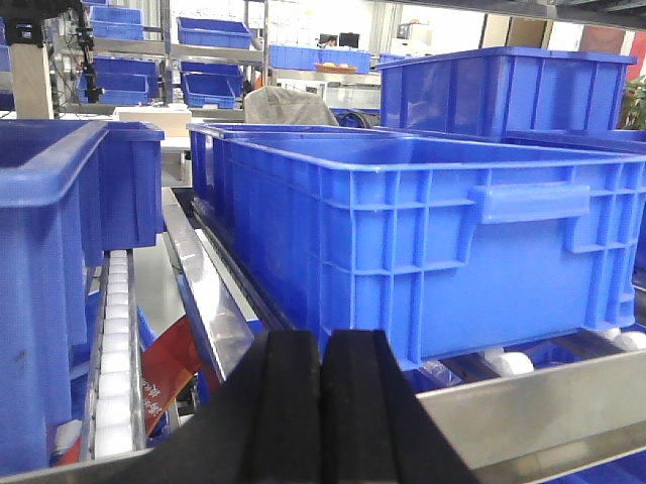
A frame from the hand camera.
Depth to pixel (20, 292), please. [meters] No need to be exact. Tell me briefly.
Roughly 0.25 meters.
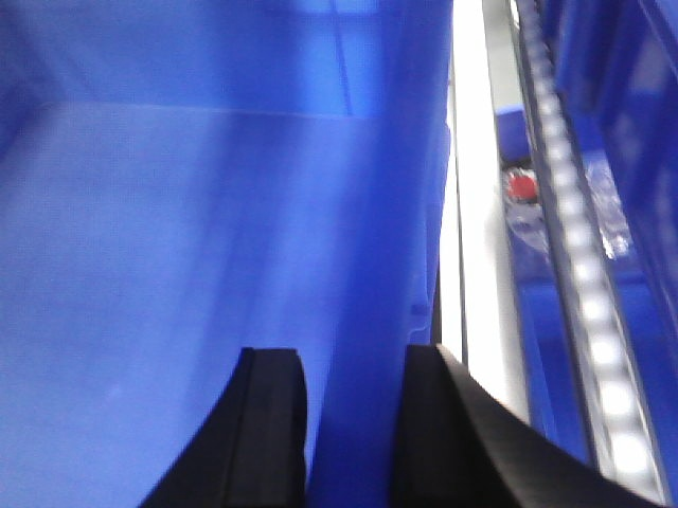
Depth to pixel (250, 398), please. [meters] No need to be exact. Tell me briefly.
Roughly 0.09 meters.
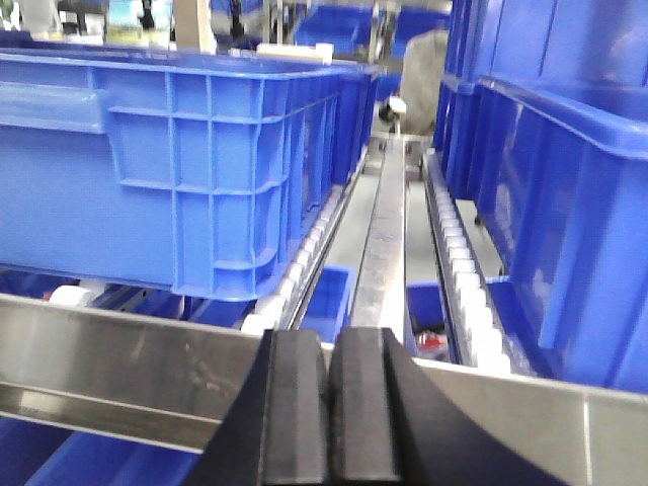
Depth to pixel (267, 457), please. [meters] No need to be exact. Tell me briefly.
Roughly 0.07 meters.
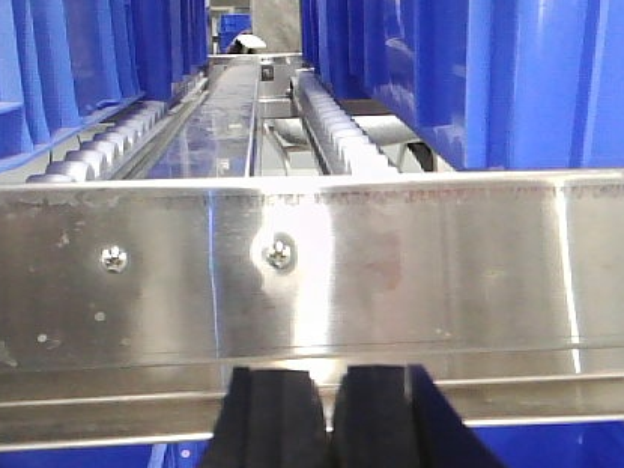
Depth to pixel (381, 396), please. [meters] No need to be exact. Tell me briefly.
Roughly 0.10 meters.
